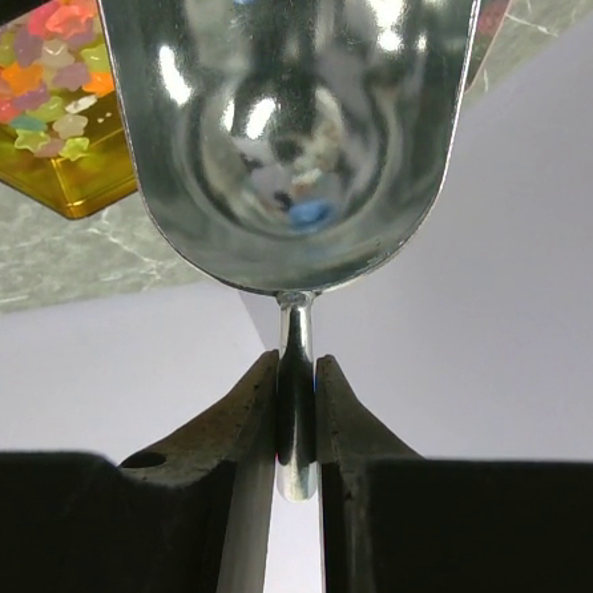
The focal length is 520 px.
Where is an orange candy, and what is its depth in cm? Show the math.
Pixel: (23, 80)
Edges: (10, 84), (39, 65)
Size in the image = sqrt((39 - 10)^2 + (84 - 65)^2) = 35 px
Actual size ≈ 1.9 cm
Distance = focal length * actual size / size in the image = 520 * 1.9 / 35 = 28.2 cm
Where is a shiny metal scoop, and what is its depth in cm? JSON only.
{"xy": [291, 97], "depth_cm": 10.0}
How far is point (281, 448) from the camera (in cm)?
11.9
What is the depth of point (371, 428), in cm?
8.6
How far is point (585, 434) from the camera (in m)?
0.628
